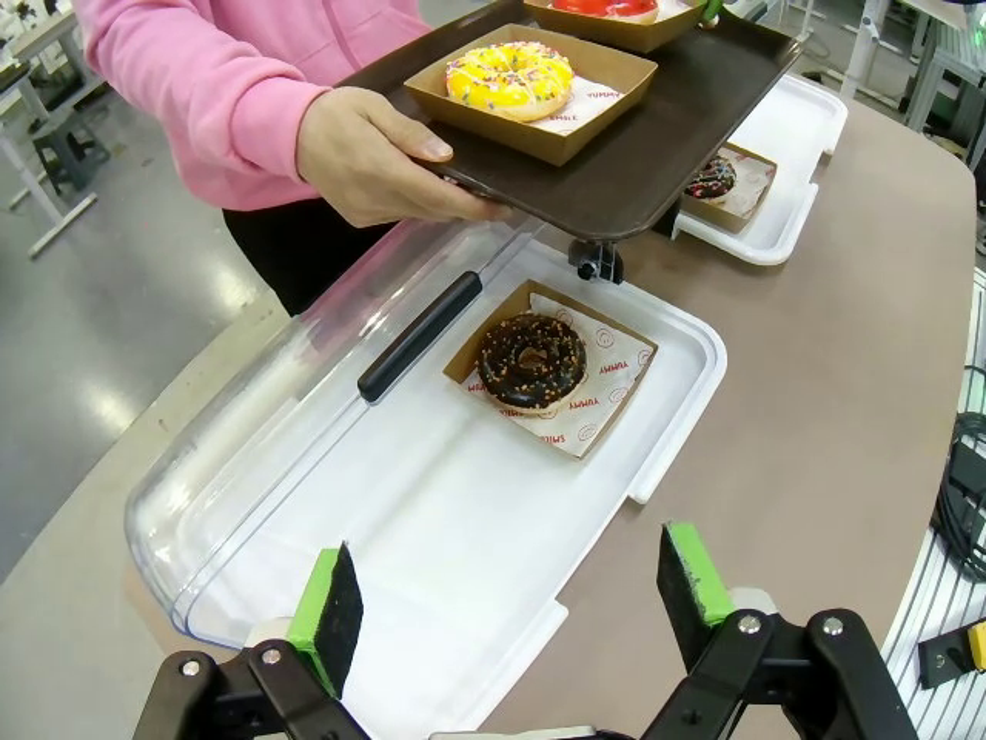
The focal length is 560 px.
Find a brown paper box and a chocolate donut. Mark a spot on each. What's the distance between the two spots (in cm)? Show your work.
Brown paper box: pixel (459, 366), depth ≈ 48.2 cm
Chocolate donut: pixel (532, 358), depth ≈ 48.1 cm
Gap across the image ≈ 6.3 cm
Depth gap = 48.2 - 48.1 = 0.1 cm
Straight-line distance = sqrt(gap across the image^2 + depth gap^2) = sqrt(6.3^2 + 0.1^2) = 6.3 cm
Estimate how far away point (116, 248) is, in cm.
214.2
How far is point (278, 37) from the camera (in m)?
0.466
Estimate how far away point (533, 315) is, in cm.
49.9
